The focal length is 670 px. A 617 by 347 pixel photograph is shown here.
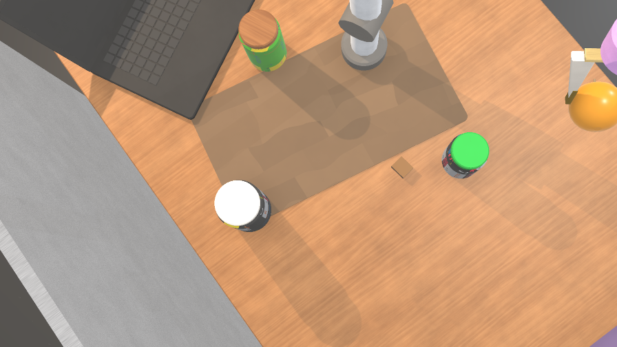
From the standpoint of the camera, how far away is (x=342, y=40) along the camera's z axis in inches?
46.30

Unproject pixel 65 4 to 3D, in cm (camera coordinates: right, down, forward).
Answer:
(-42.0, -29.2, 115.1)

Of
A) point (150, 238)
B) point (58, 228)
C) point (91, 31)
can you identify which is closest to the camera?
point (58, 228)

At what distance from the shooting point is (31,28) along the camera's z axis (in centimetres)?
112.0

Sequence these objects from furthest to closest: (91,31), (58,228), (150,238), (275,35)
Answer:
(150,238)
(91,31)
(275,35)
(58,228)

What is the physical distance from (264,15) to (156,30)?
9.77 inches

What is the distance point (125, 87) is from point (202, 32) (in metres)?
0.173

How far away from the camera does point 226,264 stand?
1.168 m

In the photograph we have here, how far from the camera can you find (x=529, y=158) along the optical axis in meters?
1.161

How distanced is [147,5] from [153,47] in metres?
0.082

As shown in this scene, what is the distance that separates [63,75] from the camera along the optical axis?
2134 millimetres

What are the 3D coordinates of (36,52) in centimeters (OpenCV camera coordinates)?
(-87.9, -39.0, 215.1)

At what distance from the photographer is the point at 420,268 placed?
114.6 cm

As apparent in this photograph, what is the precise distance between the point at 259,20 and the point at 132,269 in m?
0.490

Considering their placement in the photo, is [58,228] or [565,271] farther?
[565,271]

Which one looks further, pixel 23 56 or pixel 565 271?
pixel 23 56

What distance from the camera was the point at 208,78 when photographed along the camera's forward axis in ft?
3.950

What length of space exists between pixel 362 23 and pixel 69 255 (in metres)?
0.547

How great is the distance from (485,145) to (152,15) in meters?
0.641

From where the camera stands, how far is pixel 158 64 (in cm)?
121.4

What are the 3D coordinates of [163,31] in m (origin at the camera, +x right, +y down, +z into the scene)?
(-0.265, -0.260, 1.221)

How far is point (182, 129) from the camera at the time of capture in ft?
3.964

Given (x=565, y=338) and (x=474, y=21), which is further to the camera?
(x=474, y=21)
